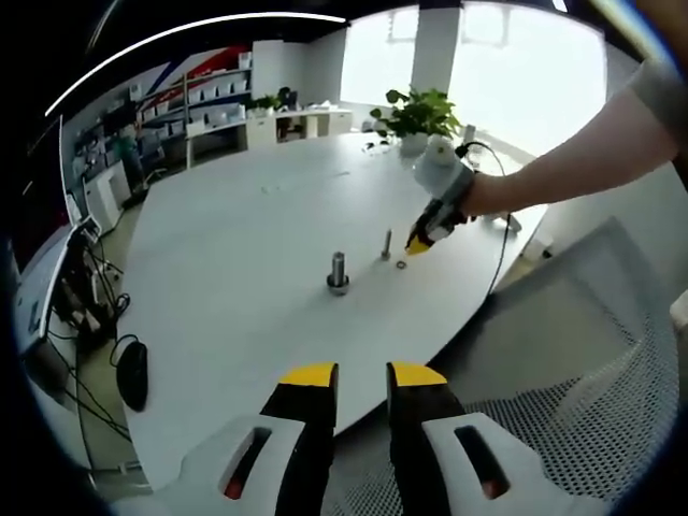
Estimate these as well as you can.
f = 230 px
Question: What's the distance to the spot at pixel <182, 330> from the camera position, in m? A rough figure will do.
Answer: 0.26 meters

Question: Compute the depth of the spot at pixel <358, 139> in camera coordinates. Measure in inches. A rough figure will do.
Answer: 47 inches

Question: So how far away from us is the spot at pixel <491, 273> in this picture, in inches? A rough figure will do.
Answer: 16 inches

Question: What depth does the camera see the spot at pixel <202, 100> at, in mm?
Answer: 3108 millimeters

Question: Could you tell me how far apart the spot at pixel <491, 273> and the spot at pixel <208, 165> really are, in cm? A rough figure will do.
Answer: 117 centimeters

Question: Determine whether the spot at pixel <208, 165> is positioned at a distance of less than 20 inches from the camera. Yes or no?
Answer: no

